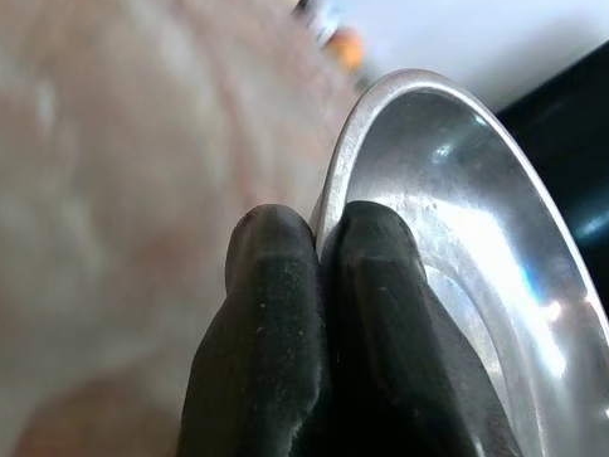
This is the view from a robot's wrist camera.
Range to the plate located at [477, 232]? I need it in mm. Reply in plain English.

Roughly 216 millimetres.

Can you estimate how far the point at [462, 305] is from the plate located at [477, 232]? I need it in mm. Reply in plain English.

Estimated: 32 millimetres.

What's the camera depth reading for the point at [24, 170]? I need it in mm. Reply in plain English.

166 millimetres from the camera.

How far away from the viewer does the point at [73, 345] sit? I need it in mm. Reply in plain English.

Estimated at 150 millimetres.

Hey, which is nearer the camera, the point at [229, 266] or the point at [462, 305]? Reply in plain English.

The point at [229, 266], by the look of it.

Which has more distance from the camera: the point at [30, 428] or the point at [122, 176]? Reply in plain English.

The point at [122, 176] sits farther back.

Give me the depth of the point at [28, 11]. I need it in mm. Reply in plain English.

Estimated at 207 millimetres.

